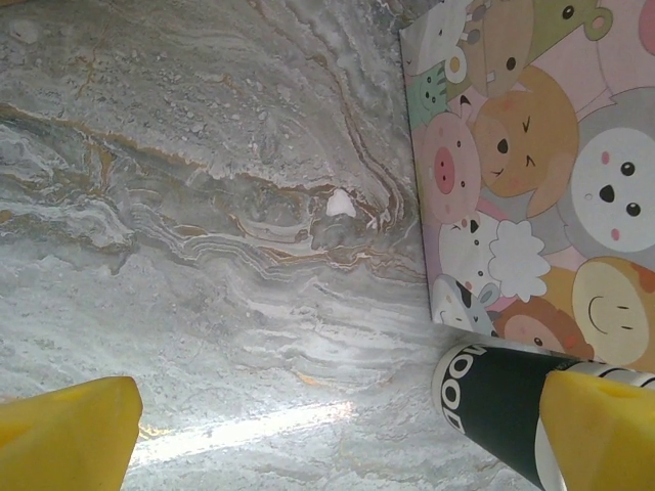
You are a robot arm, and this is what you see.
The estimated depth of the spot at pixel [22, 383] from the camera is 18.2 cm.
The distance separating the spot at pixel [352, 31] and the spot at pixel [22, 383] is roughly 26.8 cm.
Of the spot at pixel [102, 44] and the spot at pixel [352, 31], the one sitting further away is the spot at pixel [352, 31].
